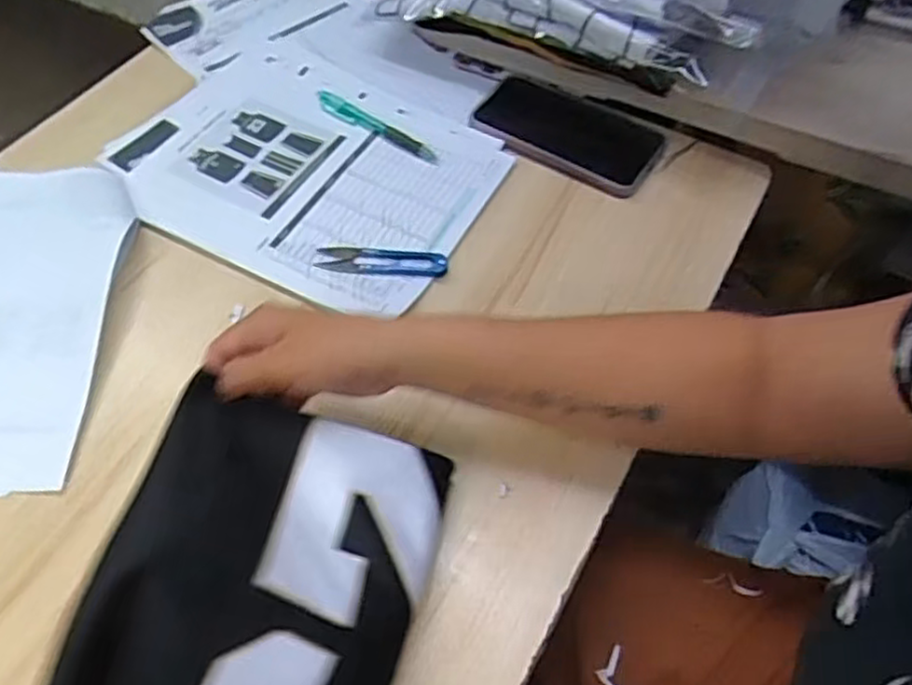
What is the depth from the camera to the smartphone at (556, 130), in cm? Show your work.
Opposite edges: (487, 97), (650, 171)
Actual size parallel to the image plane: about 16.3 cm
Apparent size = sqrt((650 - 487)^2 + (171 - 97)^2) = 179 px
Focal length: about 720 px
Depth = focal length * actual size / apparent size = 720 * 16.3 / 179 = 65.6 cm
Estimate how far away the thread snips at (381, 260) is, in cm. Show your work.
Opposite edges: (319, 257), (448, 266)
Actual size parallel to the image plane: about 10.3 cm
Apparent size = sqrt((448 - 319)^2 + (266 - 257)^2) = 129 px
Depth = focal length * actual size / apparent size = 720 * 10.3 / 129 = 57.5 cm
